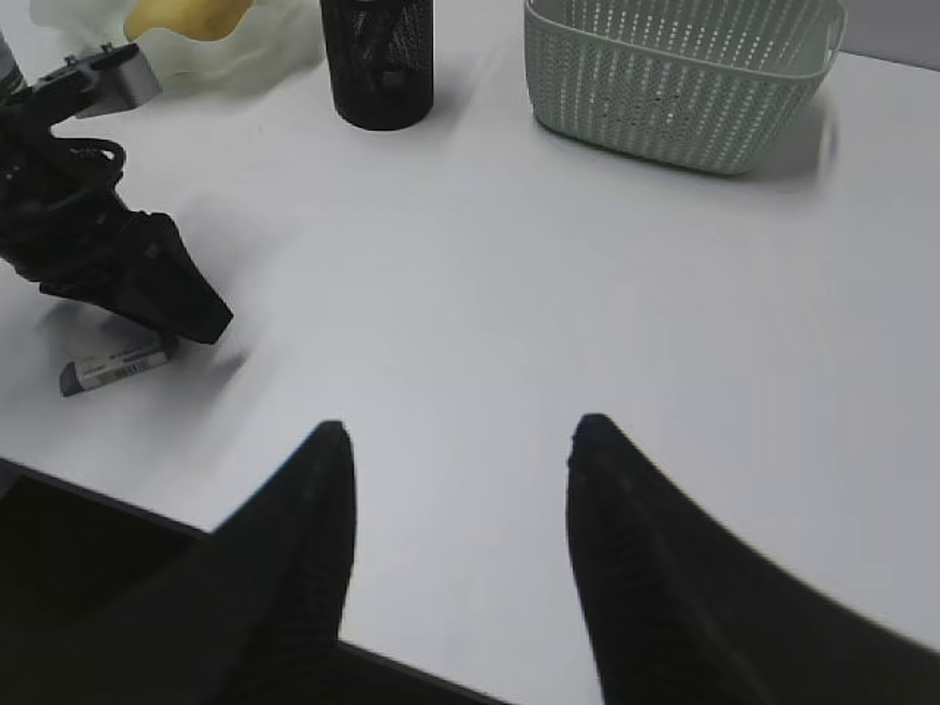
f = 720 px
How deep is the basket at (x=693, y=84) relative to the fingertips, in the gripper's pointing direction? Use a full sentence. The forward offset of the basket at (x=693, y=84) from the gripper's fingertips along the gripper's pointing direction is 36.8 centimeters.
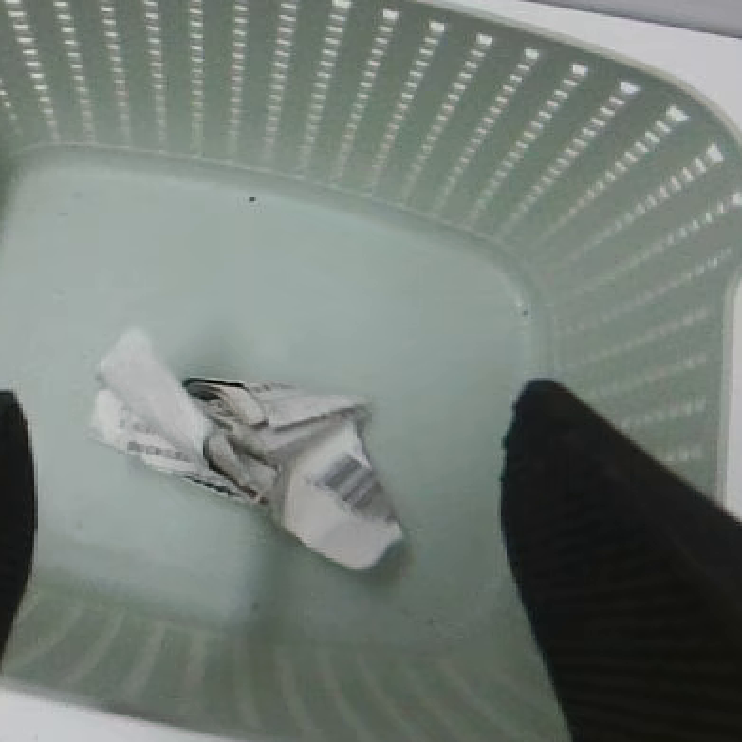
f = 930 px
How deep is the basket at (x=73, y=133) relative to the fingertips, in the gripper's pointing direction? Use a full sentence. The forward offset of the basket at (x=73, y=133) from the gripper's fingertips along the gripper's pointing direction is 14.8 centimeters.
